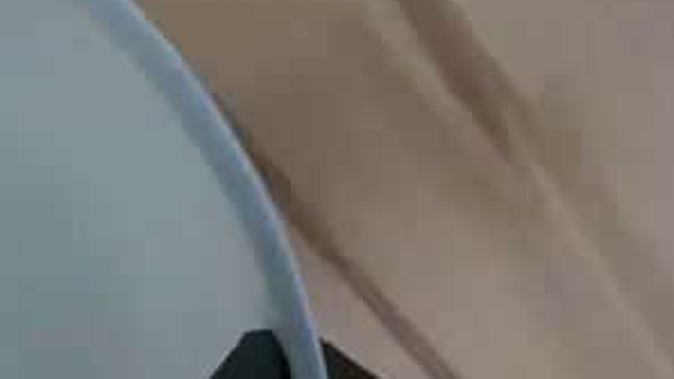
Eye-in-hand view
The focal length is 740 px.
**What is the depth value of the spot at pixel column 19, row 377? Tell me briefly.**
About 4.9 inches.

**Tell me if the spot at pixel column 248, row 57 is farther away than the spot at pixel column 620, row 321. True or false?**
False.

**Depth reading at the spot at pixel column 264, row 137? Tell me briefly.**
5.6 inches.

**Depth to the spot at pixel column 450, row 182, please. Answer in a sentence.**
The camera is 5.8 inches from the spot at pixel column 450, row 182.

